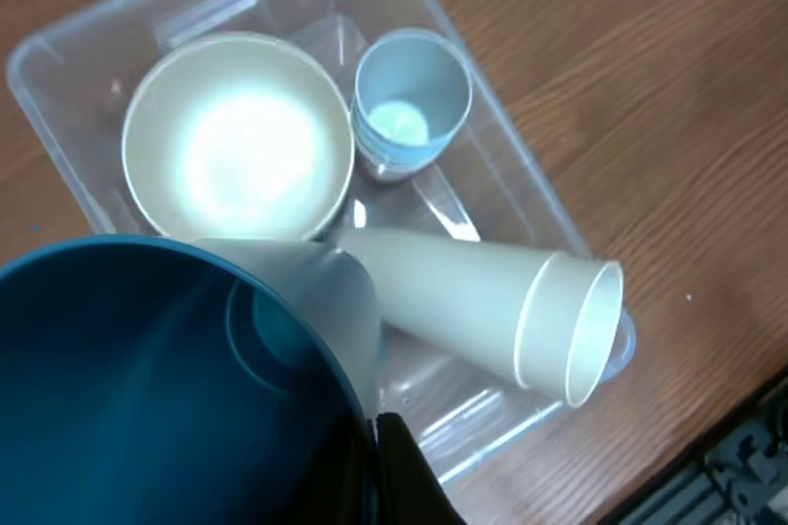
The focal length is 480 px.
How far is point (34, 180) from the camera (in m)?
0.431
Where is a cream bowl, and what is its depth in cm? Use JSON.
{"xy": [238, 139], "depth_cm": 41.4}
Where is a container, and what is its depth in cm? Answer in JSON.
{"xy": [480, 198], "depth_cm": 45.8}
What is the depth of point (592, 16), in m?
0.476
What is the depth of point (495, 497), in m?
0.443
